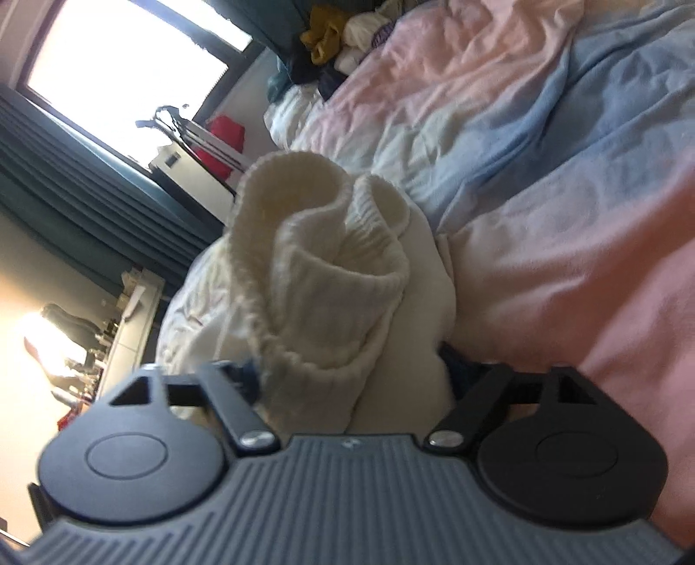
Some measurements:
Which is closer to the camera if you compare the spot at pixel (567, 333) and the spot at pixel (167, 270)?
The spot at pixel (567, 333).
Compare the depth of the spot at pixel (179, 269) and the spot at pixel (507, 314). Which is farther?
The spot at pixel (179, 269).
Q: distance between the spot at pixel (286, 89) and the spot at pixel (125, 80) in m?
1.06 m.
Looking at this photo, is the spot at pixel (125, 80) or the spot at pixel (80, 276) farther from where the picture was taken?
The spot at pixel (80, 276).
